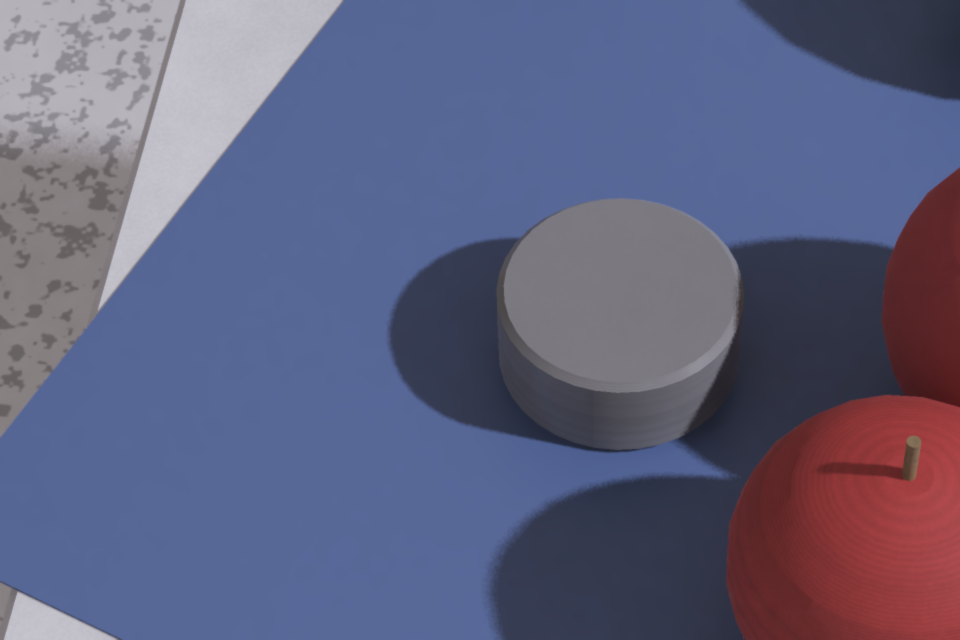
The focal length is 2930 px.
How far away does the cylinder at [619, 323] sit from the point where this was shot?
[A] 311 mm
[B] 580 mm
B
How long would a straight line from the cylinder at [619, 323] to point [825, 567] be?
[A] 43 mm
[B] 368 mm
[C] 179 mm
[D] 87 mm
D
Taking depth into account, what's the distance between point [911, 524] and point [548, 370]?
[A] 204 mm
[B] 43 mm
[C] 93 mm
C
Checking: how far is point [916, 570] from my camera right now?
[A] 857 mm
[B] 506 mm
B
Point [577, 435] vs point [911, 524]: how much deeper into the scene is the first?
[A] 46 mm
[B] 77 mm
B
